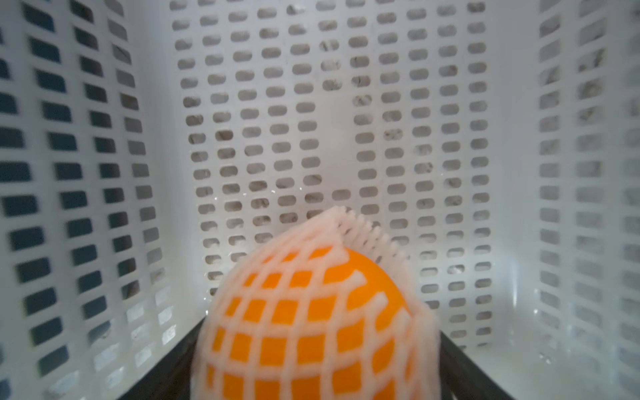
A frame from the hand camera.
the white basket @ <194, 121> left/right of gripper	Left.
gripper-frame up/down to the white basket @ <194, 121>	0.068 meters up.
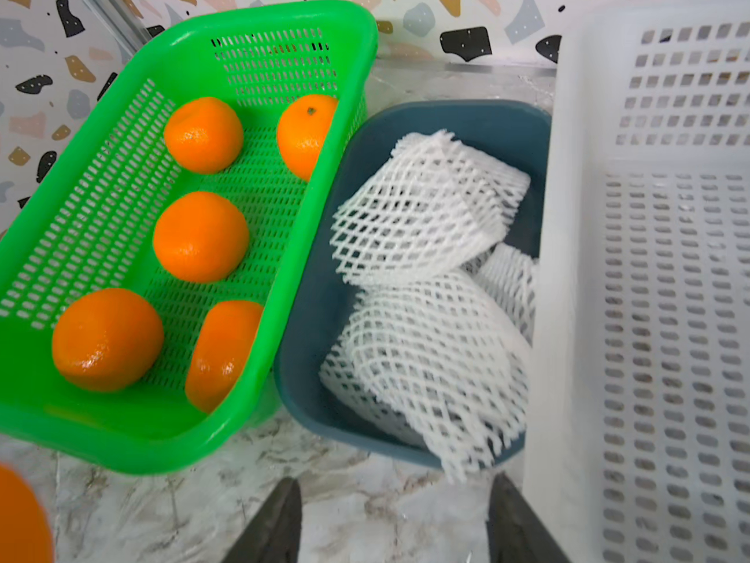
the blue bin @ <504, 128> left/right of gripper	Right.
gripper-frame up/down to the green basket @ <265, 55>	0.099 meters up.
